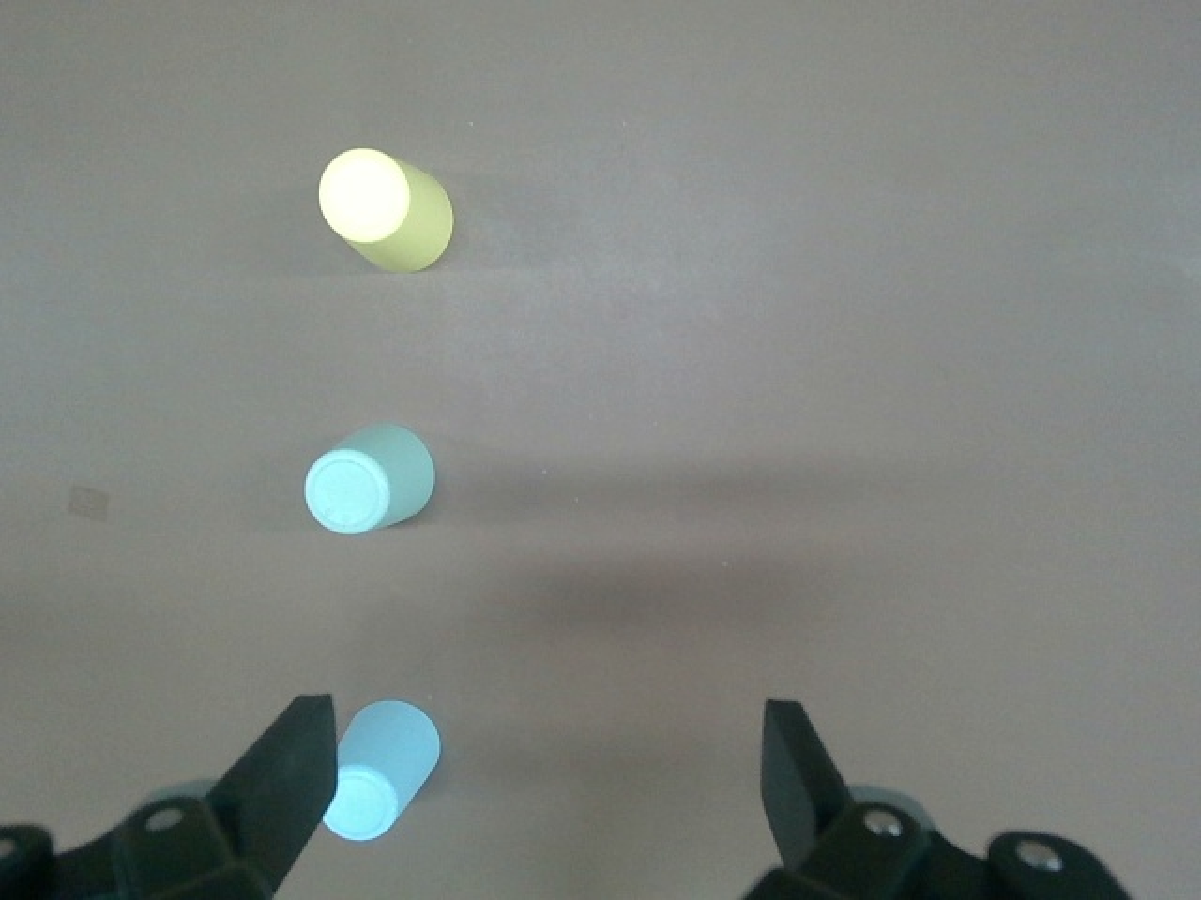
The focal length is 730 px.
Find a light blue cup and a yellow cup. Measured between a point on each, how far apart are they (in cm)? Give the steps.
Light blue cup: at (372, 482), depth ≈ 46.5 cm
Yellow cup: at (385, 207), depth ≈ 44.4 cm
Offset across the image ≈ 17.1 cm
Depth offset = 46.5 - 44.4 = 2.1 cm
Total distance = √(offset across the image² + depth offset²) = √(17.1² + 2.1²) = 17.2 cm
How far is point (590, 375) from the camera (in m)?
0.54
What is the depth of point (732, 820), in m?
0.58
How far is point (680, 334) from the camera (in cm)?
53.4
